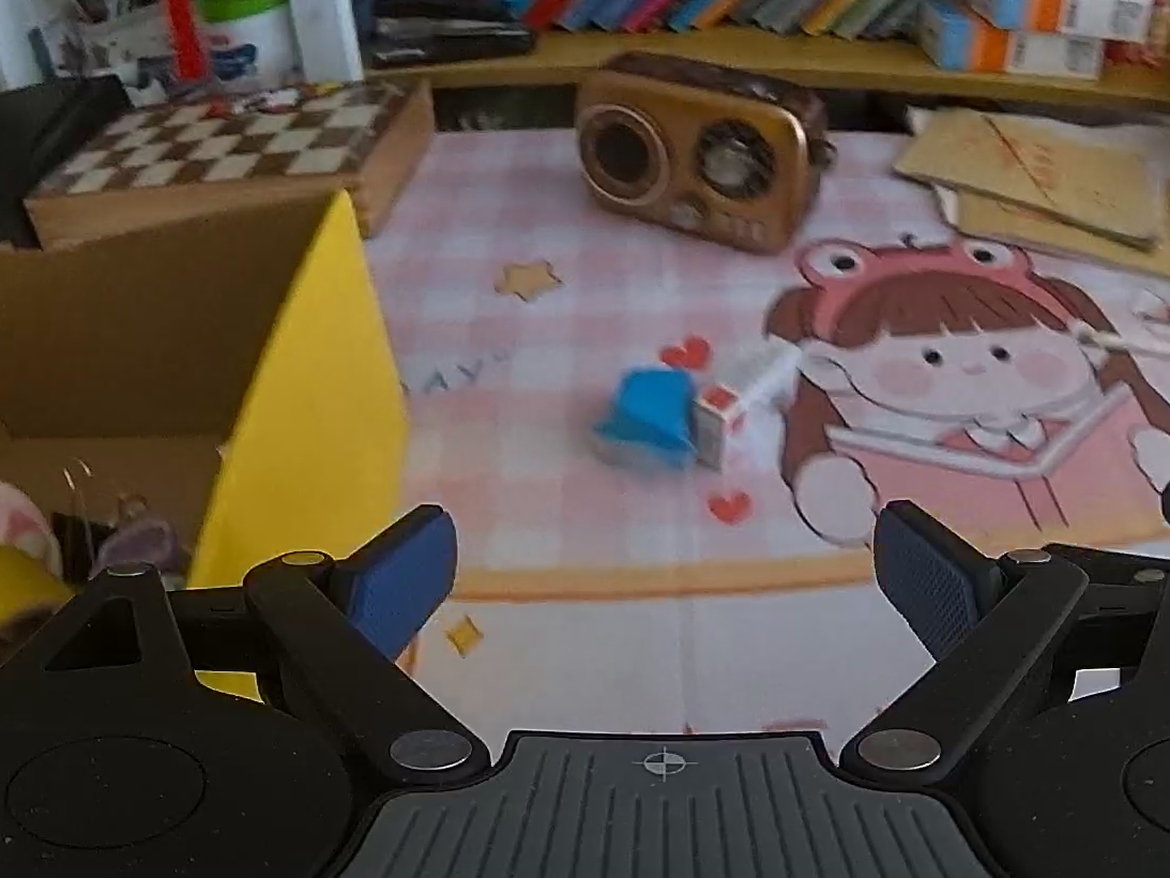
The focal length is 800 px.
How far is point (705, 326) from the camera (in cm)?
39.2
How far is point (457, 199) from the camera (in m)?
0.486
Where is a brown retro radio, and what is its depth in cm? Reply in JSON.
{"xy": [710, 151], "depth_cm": 40.5}
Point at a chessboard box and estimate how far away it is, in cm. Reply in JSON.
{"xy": [67, 214], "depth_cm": 43.5}
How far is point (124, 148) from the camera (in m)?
0.475
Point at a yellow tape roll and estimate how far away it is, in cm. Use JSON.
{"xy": [9, 591], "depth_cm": 17.4}
